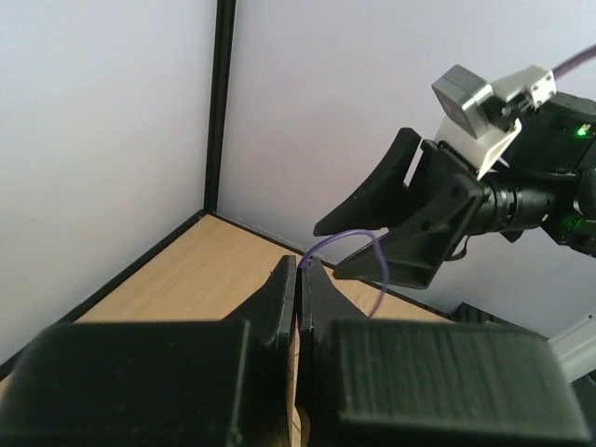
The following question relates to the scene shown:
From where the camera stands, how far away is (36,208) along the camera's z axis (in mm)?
554

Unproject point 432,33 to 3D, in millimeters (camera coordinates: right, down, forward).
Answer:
(247, -352, 667)

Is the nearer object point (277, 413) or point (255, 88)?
point (277, 413)

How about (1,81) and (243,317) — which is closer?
(243,317)

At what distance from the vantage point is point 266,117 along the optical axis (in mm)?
877

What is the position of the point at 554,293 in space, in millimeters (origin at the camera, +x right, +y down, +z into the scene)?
(593, 160, 836)

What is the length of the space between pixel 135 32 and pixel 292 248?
0.608 m

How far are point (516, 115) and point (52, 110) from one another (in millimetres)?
577

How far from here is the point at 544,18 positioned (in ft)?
1.965

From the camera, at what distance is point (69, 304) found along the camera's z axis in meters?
0.699

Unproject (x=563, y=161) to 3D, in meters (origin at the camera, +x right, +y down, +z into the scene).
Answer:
(0.212, -0.050, 0.288)

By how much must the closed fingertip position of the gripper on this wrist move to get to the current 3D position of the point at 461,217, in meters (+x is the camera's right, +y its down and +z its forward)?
(0.125, -0.023, 0.115)

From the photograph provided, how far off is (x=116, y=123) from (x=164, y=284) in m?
0.344

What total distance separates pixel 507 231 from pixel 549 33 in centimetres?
47.2

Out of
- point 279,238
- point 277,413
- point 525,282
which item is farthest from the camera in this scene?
point 279,238

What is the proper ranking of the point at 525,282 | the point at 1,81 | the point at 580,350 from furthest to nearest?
1. the point at 525,282
2. the point at 580,350
3. the point at 1,81

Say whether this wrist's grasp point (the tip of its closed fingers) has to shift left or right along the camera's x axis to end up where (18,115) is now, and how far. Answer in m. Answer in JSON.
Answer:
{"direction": "left", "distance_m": 0.365}

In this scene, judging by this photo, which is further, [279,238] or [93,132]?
[279,238]

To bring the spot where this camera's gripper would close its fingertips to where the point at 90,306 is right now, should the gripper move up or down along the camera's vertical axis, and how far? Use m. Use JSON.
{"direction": "down", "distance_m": 0.146}

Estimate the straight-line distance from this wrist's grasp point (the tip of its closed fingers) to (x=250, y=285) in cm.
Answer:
70.4

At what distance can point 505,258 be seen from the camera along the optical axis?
32.88 inches

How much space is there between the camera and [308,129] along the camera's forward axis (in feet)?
2.795

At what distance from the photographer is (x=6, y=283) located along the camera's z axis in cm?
55.5

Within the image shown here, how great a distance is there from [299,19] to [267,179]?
1.255ft

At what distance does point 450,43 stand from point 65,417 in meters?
0.782

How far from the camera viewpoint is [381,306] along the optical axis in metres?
0.860

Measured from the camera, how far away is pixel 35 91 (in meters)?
0.486
